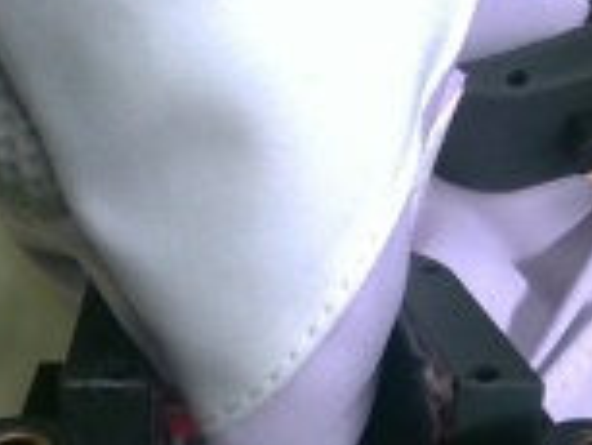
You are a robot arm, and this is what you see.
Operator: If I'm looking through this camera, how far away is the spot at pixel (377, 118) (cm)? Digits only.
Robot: 7.6
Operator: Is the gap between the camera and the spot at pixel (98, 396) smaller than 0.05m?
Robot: nope
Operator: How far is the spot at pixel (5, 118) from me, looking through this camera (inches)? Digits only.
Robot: 2.8
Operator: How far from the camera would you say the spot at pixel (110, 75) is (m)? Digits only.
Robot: 0.064
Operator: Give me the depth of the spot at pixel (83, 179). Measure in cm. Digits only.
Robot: 6.8
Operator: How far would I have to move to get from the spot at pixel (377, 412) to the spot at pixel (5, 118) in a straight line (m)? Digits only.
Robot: 0.046
